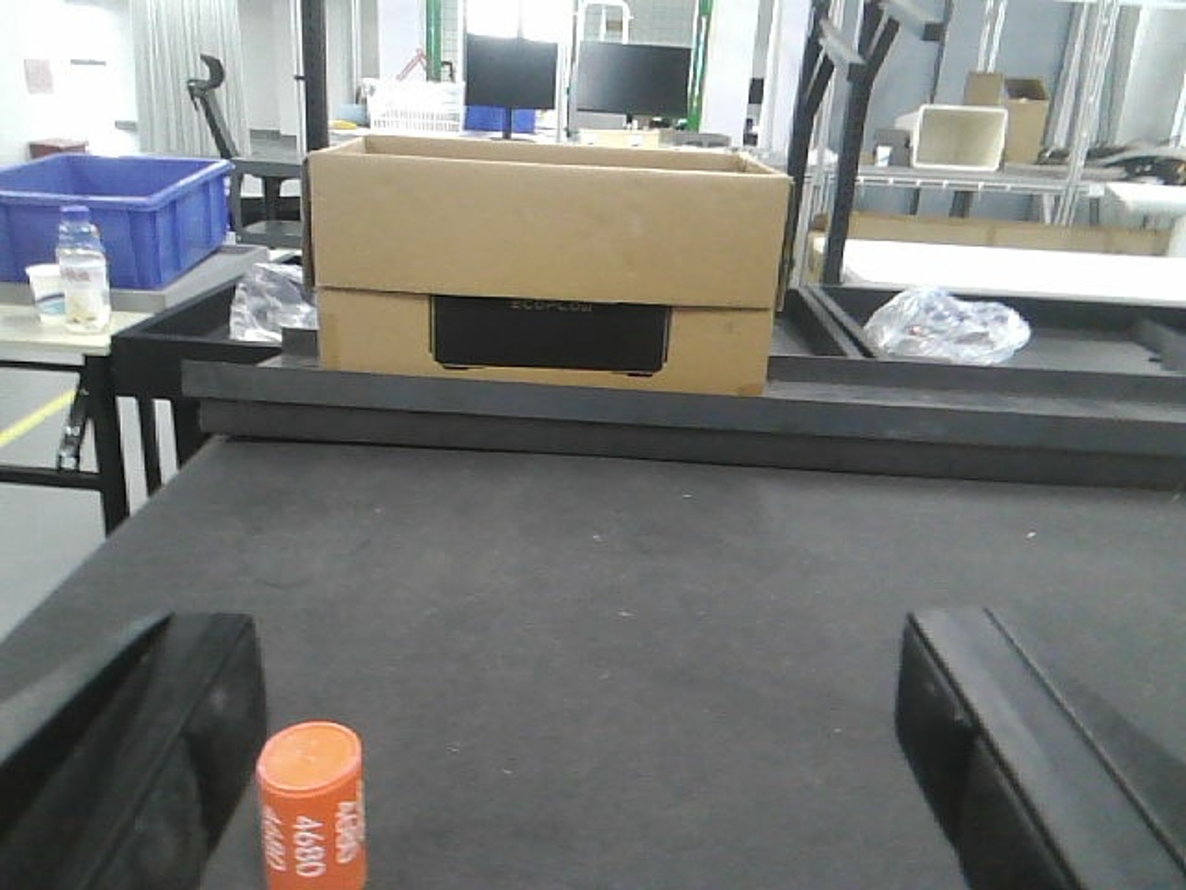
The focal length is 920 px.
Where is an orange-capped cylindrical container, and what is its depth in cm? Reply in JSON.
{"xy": [310, 764], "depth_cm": 42.1}
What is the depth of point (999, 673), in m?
0.092
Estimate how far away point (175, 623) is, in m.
0.102
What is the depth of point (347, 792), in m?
0.420
